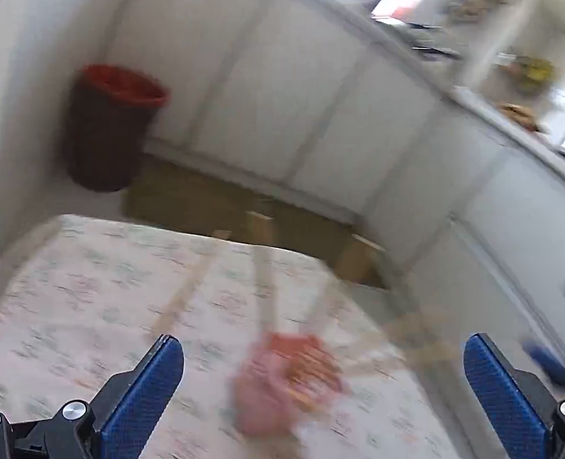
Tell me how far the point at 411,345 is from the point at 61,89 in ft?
4.22

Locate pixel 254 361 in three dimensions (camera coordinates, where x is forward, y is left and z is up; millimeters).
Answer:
(321, 30, -129)

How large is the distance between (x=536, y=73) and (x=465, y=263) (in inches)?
48.12

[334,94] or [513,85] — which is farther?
[513,85]

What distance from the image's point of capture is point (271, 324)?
47.4cm

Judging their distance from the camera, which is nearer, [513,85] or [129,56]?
[129,56]

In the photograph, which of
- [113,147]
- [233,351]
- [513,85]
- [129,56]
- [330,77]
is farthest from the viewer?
[513,85]

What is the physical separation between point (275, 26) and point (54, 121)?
695mm

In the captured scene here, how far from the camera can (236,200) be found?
1.22 metres

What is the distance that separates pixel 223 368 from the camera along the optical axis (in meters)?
0.38

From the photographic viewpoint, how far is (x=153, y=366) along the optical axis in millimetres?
90

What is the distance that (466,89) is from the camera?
4.544 feet

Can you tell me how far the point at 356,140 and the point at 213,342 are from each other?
1.05 metres

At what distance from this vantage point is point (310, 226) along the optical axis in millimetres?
1365

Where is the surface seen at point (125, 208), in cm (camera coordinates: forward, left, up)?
(89.5, 44.2, 6.1)

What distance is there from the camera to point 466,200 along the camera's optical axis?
104.4cm

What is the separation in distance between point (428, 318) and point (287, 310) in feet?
2.48

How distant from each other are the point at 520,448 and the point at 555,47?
84.69 inches

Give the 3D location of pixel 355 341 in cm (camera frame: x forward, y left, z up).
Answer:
(53.7, -11.7, -18.3)

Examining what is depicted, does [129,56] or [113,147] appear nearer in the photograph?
[113,147]

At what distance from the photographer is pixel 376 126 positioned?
4.076 ft

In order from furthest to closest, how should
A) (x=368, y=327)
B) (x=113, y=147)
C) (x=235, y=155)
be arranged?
(x=235, y=155)
(x=113, y=147)
(x=368, y=327)

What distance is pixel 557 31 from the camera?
1222 millimetres
